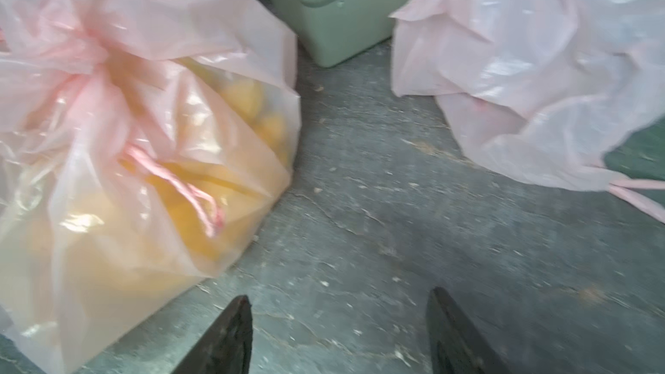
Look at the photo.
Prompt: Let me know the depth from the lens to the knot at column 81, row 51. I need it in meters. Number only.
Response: 0.136

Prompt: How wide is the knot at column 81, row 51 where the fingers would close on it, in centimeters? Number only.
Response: 1.6

